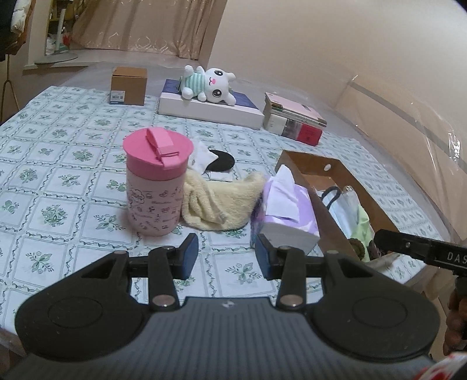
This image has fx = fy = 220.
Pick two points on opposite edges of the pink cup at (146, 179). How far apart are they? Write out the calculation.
Physical size ≈ 7.6 cm
Edges: (126, 176), (183, 187)
Size in the image = √((183 − 126)² + (187 − 176)²) = 58 px
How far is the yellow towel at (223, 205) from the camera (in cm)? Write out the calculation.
Physical size ≈ 8.1 cm
Edges: (222, 230), (224, 182)
Size in the image = √((224 − 222)² + (230 − 182)²) = 48 px
Distance from the camera = focal length × physical size ÷ size in the image = 220 × 8.1 ÷ 48 = 37.1 cm
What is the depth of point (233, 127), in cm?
70.4
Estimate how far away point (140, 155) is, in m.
0.235
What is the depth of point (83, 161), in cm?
37.6
